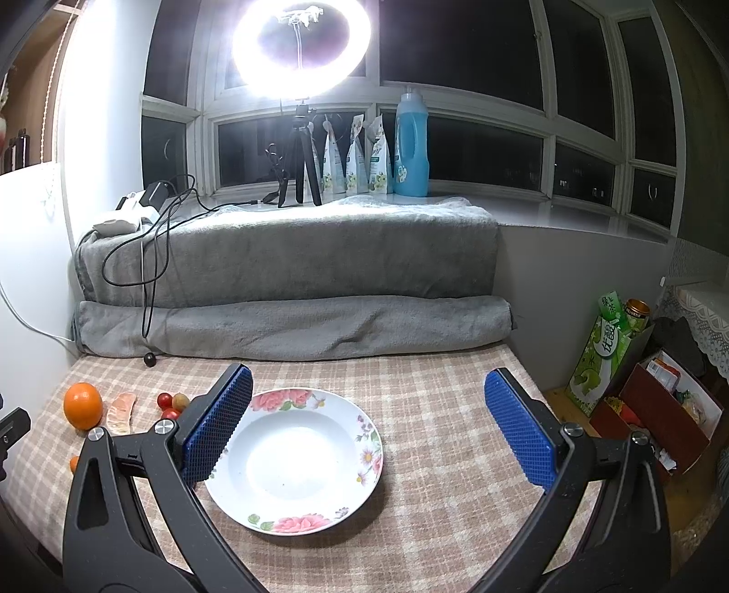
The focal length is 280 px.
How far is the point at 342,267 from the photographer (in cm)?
40.9

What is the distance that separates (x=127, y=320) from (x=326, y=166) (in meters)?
0.601

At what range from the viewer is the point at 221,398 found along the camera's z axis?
0.080m

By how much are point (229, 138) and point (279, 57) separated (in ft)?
2.459

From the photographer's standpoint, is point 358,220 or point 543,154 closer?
point 358,220

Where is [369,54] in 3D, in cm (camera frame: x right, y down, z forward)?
(1.0, -93.2, 83.8)

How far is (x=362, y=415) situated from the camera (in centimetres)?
27.0

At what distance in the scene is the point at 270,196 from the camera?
572 millimetres

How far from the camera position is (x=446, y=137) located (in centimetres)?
104.6

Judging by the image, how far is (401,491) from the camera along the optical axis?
21.3 cm

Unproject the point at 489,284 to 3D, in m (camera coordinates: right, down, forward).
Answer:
(0.204, -0.005, 0.436)

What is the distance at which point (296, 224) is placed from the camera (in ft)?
1.243

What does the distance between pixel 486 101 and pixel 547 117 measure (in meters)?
0.357

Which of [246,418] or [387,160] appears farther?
[387,160]

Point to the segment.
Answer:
(122, 413)

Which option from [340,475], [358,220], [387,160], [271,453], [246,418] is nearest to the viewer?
[340,475]

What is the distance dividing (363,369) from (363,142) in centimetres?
60.5

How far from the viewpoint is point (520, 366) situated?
0.362 m
